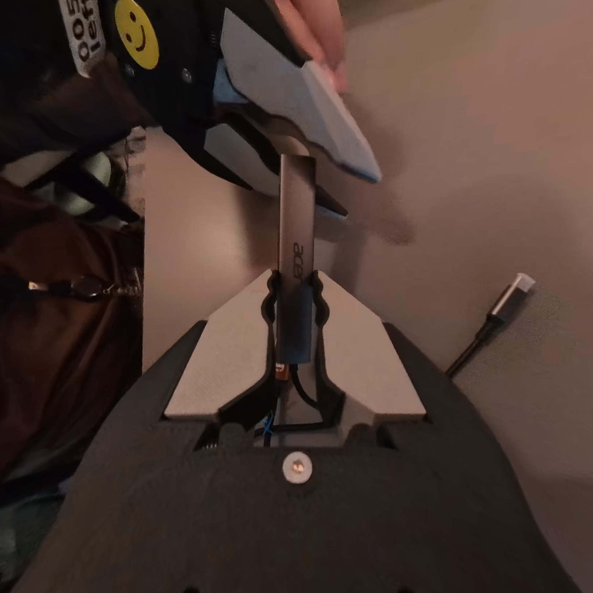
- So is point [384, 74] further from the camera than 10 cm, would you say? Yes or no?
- yes
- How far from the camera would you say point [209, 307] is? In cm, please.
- It's roughly 20.6 cm from the lens.
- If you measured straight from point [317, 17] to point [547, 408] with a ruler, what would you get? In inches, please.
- Straight line: 9.8 in.
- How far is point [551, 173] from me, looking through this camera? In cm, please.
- It's roughly 16.1 cm from the lens.
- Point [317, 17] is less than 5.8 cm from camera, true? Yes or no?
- no
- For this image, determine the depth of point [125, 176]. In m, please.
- Roughly 1.280 m.
